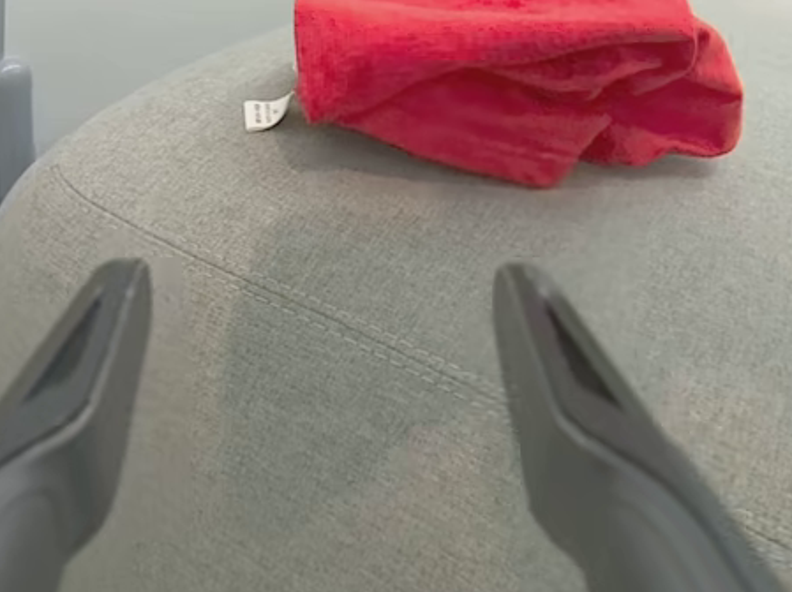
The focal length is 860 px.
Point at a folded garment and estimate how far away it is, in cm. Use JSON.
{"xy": [515, 59], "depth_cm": 34.3}
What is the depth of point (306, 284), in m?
0.335
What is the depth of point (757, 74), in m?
0.572
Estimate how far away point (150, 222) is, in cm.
36.0
